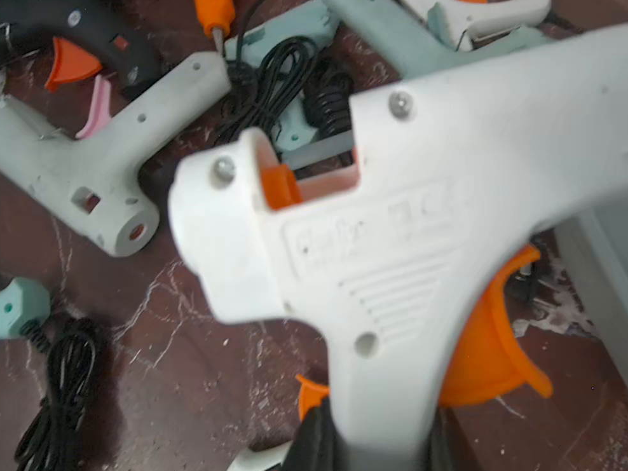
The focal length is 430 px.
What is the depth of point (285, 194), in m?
0.077
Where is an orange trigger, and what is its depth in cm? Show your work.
Position in the image: (76, 65)
Edge pixels: (54, 64), (99, 72)
Size in pixels = √((99 - 54)² + (72 - 64)²) = 46 px
True size ≈ 3.7 cm
Depth = focal length × true size / size in pixels = 430 × 3.7 / 46 = 34.6 cm
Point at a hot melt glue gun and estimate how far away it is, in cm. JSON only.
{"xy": [372, 260], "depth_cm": 7.4}
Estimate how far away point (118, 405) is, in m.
0.274
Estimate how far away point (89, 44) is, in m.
0.327
